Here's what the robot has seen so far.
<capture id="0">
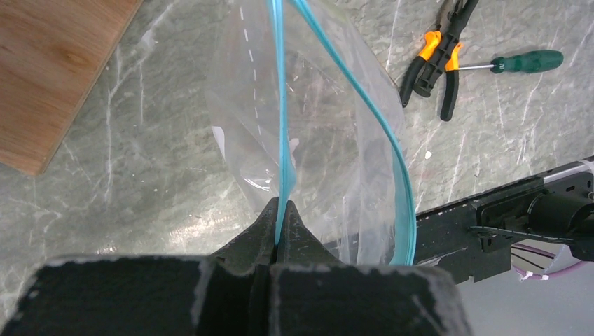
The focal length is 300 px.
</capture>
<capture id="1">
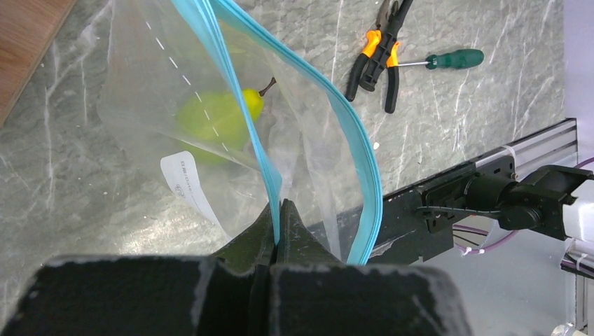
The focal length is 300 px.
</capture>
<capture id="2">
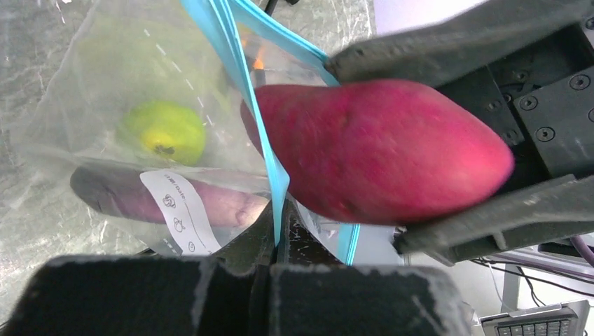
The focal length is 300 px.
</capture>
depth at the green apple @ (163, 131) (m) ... 0.277
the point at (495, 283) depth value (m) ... 0.707
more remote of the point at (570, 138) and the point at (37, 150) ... point at (37, 150)
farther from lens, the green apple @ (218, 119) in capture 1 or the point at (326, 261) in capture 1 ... green apple @ (218, 119) in capture 1
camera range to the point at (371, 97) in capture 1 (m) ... 0.397
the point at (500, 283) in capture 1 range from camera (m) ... 0.561
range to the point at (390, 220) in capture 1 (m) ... 0.435
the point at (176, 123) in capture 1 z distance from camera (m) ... 0.303
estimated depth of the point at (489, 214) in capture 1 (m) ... 0.424
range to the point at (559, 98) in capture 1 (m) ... 0.548
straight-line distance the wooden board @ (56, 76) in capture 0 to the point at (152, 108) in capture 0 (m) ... 0.081
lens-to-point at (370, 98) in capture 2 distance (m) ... 0.100
